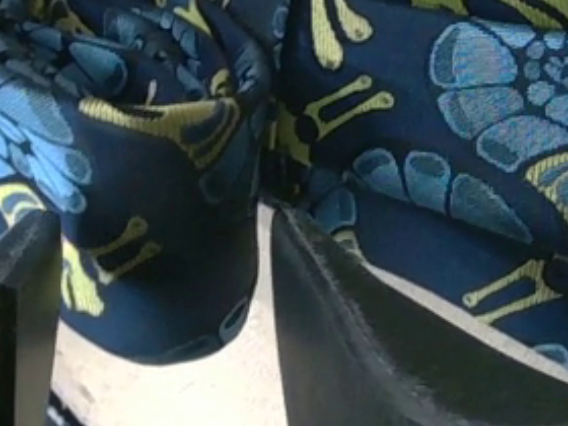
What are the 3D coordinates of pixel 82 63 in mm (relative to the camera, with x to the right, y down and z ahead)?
(-39, -29, 167)

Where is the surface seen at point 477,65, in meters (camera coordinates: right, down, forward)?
(0.029, -0.023, 0.137)

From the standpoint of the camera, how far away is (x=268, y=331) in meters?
0.219

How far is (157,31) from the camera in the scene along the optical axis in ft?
0.579

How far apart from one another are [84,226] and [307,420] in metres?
0.057

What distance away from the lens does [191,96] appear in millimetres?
163

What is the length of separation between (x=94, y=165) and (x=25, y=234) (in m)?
0.016

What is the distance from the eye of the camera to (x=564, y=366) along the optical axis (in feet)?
0.507

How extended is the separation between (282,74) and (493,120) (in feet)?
0.138

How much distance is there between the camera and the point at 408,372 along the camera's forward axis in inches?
3.27

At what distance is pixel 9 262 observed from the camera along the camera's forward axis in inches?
4.46

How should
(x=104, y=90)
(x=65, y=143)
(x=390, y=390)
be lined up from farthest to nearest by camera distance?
(x=104, y=90), (x=65, y=143), (x=390, y=390)

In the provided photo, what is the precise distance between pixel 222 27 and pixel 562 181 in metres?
0.069

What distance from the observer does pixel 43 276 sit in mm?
122

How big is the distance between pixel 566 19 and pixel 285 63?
0.052 m

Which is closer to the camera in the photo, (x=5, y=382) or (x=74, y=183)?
(x=5, y=382)

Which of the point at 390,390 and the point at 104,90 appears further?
the point at 104,90

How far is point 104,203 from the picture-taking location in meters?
0.140

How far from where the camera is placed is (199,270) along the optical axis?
0.148 m

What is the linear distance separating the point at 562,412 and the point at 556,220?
61 millimetres

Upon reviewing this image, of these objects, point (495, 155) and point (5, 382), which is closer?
point (5, 382)

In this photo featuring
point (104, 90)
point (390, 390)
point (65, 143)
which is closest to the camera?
point (390, 390)

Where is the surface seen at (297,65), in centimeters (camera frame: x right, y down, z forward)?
(0.2, -2.7, 16.0)
